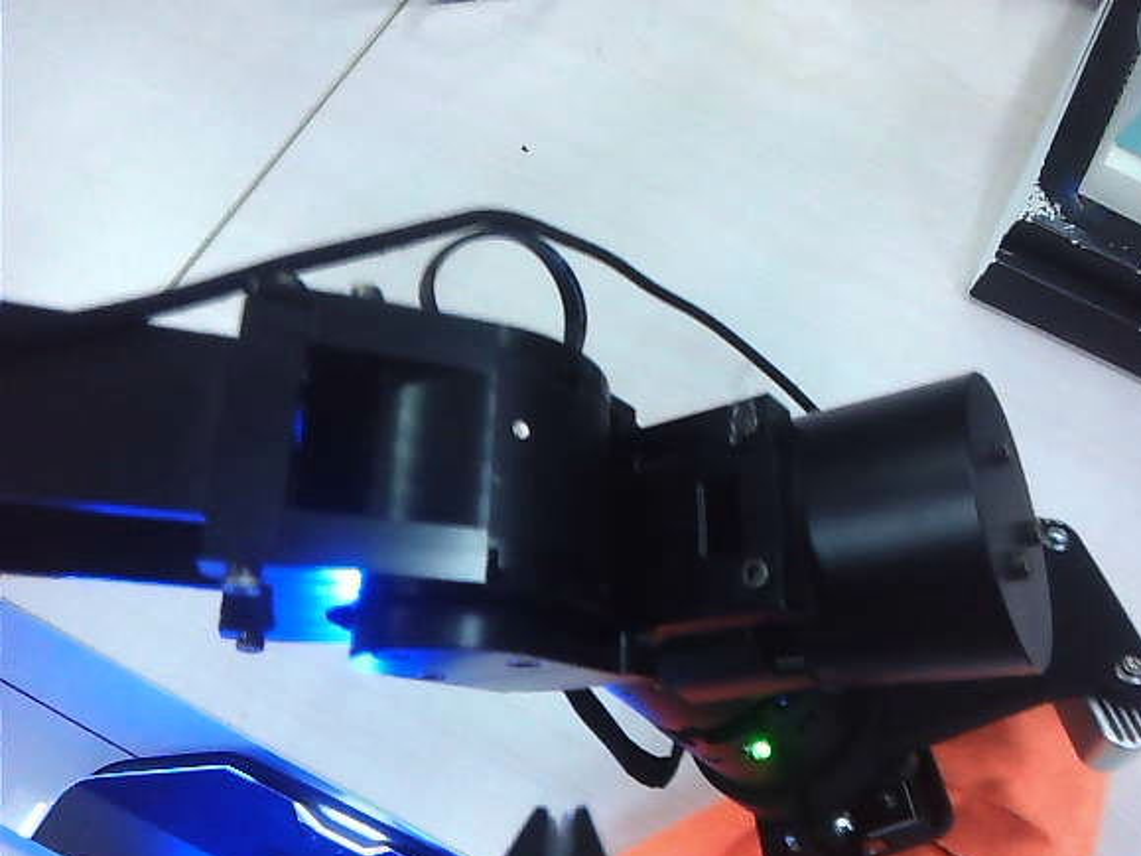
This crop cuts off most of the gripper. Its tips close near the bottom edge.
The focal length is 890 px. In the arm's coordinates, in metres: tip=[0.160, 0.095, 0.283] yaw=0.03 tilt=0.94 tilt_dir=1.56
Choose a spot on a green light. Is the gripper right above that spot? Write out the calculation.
Green light: pixel (759, 750)
Where the gripper would land: (576, 833)
Offset right in the picture ≈ 0.048 m
Offset up in the picture ≈ 0.021 m
Picture right, in the arm's axes = (cos(yaw), sin(yaw)) = (cos(0.03), sin(0.03)) = (1.000, 0.030)
Picture up, in the arm's axes = (-sin(yaw), cos(yaw)) = (-0.030, 1.000)
Move = offset right × picture right + offset up × picture up = 0.048 × (1.000, 0.030) + 0.021 × (-0.030, 1.000) = (0.047, 0.022) m
Goal = tip + move = (0.160, 0.095) + (0.047, 0.022) = (0.207, 0.117) m
Distance to move = √(0.047² + 0.022²) = 0.052 m
Lined up (within 0.02 m)? 0.052 ≥ 0.02, so no
